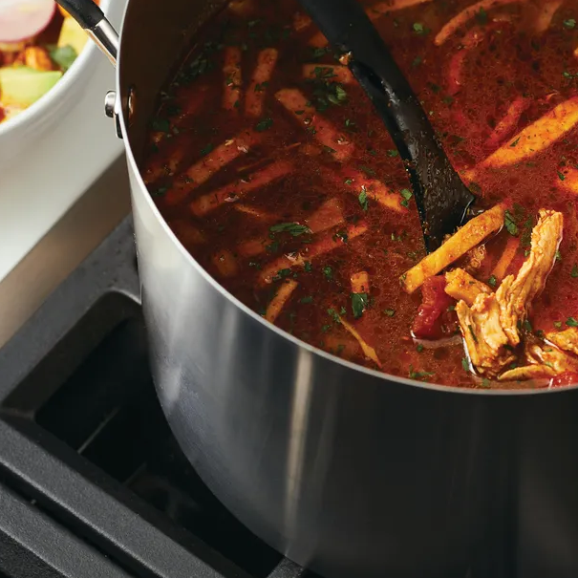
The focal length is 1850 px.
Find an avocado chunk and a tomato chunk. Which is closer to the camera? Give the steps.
Avocado chunk: at (24, 85), depth ≈ 73.1 cm
Tomato chunk: at (432, 310), depth ≈ 63.7 cm
Comparison: 63.7 < 73.1
Closer to the camera: tomato chunk
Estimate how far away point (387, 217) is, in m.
0.67
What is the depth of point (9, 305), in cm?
72.2
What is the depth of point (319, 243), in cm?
65.9
